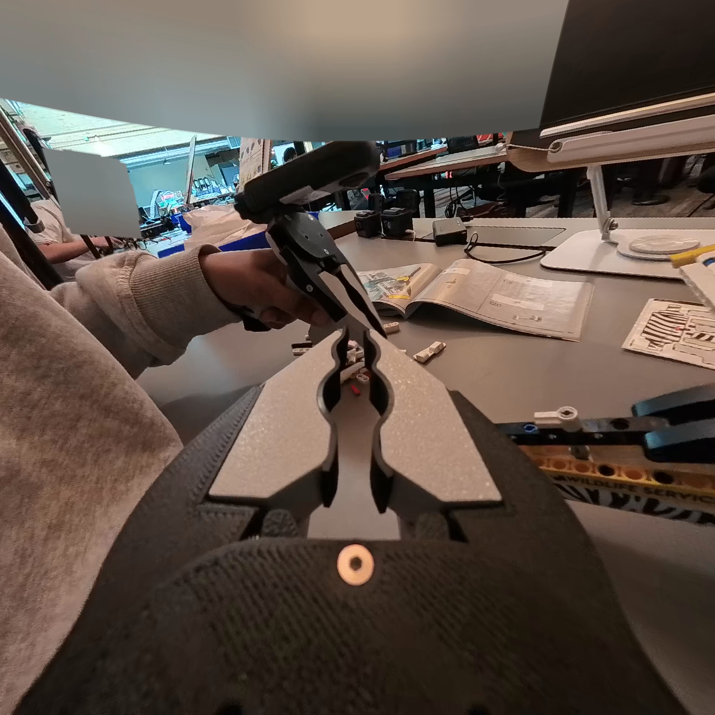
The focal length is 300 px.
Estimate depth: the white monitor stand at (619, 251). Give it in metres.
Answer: 0.392 m
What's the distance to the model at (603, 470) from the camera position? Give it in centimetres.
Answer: 12.5 cm
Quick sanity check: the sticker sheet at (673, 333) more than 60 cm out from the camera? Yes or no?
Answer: no
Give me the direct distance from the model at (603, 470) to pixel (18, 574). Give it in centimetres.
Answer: 26.6 cm
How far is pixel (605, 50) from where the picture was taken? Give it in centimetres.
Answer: 29.4 cm
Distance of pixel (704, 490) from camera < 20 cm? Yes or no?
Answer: yes
